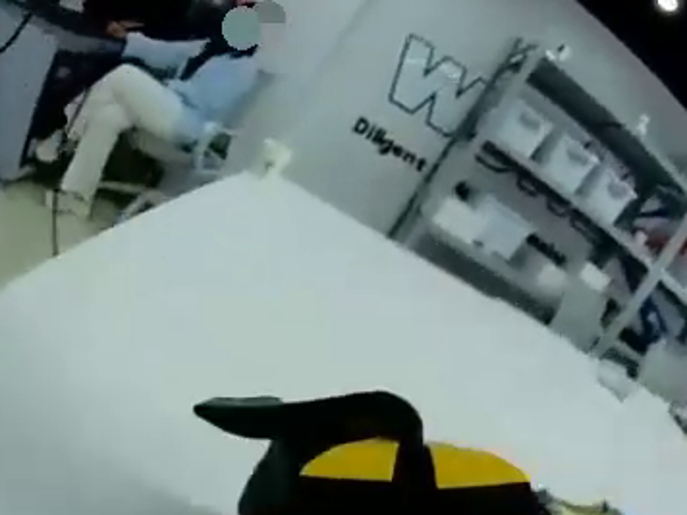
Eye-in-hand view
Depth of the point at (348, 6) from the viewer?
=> 2.07 m
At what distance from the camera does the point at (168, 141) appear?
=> 1.66 m
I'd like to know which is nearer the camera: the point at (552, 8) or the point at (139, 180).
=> the point at (139, 180)
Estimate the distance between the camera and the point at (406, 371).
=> 0.47 m
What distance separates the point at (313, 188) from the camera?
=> 2.64 m
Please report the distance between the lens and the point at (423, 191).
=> 2.56 m
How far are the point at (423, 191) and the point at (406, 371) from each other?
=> 2.21 m
